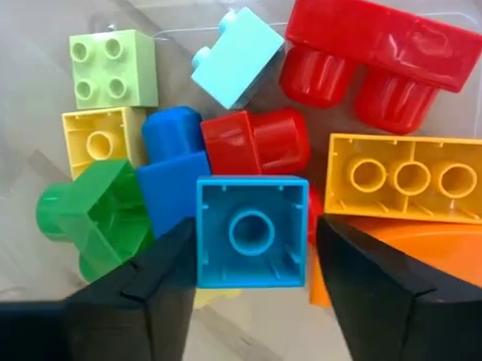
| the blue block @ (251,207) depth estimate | 0.098 meters |
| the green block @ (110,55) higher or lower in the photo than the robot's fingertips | Higher |
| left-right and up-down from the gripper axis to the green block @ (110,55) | Left: 0.064 meters / up: 0.057 meters |
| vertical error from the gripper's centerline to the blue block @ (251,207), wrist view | Up: 0.014 meters |
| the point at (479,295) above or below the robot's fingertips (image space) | Below |
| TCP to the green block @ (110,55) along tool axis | 0.056 meters |
